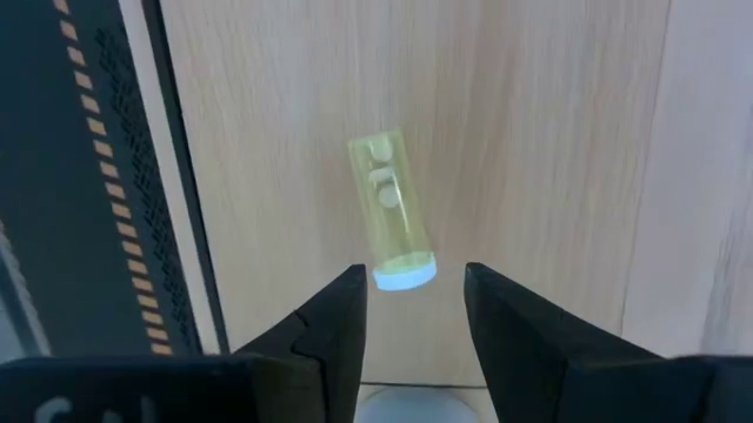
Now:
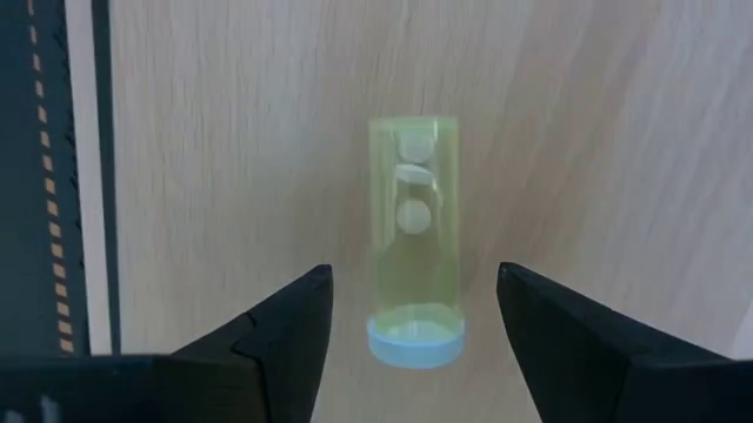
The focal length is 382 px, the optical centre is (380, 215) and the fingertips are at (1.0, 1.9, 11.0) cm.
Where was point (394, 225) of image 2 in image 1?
[378, 206]
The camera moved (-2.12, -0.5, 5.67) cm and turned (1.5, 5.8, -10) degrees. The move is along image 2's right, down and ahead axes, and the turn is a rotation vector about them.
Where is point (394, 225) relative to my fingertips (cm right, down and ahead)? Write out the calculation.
Match in image 1: (378, 206)
Lens distortion: small
With the camera's turn undone = (378, 206) rotated by (-1.5, -5.8, 10) degrees = (340, 212)
Disparity in x = 340 - 394 = -54 px
Pixels from centre = 340 - 380 = -40 px
Depth = (focal length × move right - pixels from centre × move ahead) / disparity = (382 × (-2.12) - (-40) × 5.67) / (-54) = (-809.84 - (-226.8)) / (-54) = -583.04 / (-54) = 10.8 cm
Right of the camera = (x - centre x) × depth / focal length = (394 - 380) × 10.8 / 382 = 0.4 cm
Down from the camera = (y - centre y) × depth / focal length = (225 - 215) × 10.8 / 382 = 0.3 cm
From the fingertips = (right, down, depth) - fingertips = (0.4, 0.3, 10.8) - (1.0, 1.9, 11.0) = (-0.6, -1.6, -0.2) cm
Would the fingertips close on that exact spot? maybe
